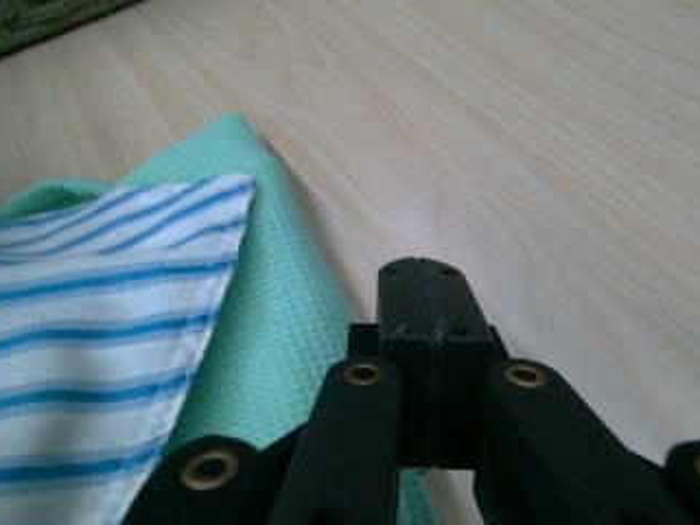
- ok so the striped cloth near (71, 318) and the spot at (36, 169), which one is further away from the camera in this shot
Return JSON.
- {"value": "spot at (36, 169)"}
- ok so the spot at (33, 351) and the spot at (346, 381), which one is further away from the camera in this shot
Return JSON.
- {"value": "spot at (33, 351)"}
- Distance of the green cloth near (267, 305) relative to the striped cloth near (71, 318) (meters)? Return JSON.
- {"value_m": 0.043}
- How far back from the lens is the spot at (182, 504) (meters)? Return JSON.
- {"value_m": 0.050}
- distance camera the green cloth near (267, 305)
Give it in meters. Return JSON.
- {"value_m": 0.105}
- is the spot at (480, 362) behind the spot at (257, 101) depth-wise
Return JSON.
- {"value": false}
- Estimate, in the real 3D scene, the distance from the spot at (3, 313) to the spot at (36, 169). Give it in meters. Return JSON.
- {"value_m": 0.116}
